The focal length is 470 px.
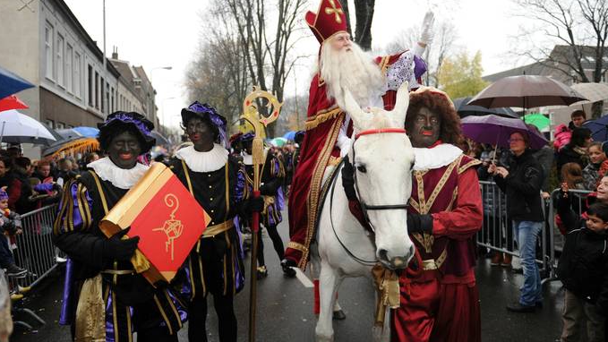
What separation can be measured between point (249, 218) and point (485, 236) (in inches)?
206

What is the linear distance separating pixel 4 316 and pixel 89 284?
5.40ft

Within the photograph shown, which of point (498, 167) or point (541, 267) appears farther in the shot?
point (541, 267)

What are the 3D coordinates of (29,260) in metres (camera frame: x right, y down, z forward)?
(-3.69, 1.20, 6.37)

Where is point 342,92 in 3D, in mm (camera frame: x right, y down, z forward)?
(293, -594, 3540)

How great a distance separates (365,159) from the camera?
2.33 meters

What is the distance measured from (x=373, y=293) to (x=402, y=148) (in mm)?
4067

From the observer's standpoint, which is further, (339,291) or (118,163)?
(339,291)

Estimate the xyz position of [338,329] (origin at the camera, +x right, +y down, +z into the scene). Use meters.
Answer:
(0.36, 1.63, 4.79)

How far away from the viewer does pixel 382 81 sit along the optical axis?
11.8ft

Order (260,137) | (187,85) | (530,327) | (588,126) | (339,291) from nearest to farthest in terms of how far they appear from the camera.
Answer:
(260,137), (530,327), (339,291), (588,126), (187,85)

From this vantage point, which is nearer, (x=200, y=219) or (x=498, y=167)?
(x=200, y=219)

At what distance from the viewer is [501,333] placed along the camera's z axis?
183 inches

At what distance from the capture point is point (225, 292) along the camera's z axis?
3.56 m

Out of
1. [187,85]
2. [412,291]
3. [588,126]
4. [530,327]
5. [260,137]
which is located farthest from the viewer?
[187,85]

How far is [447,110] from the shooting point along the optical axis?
293 cm

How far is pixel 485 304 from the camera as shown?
551 cm

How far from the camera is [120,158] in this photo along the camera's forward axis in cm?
301

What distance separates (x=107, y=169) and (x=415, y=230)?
6.26 ft

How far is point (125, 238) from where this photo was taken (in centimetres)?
269

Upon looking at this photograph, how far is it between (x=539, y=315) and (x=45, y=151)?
9.77 metres

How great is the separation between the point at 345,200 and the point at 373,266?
1.49 feet

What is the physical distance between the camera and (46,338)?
479 centimetres
